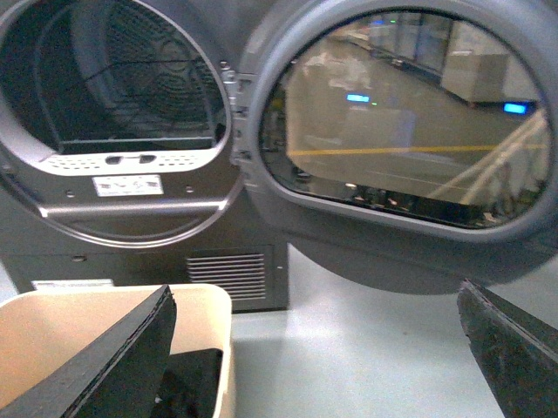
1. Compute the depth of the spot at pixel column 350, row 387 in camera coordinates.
About 645 millimeters
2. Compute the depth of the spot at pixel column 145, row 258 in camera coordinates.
About 711 millimeters
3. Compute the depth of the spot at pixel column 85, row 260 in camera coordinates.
About 710 millimeters
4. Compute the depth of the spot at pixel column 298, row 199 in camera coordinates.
About 514 millimeters
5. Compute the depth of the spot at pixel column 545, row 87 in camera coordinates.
About 329 millimeters
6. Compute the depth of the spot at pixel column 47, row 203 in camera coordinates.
About 665 millimeters
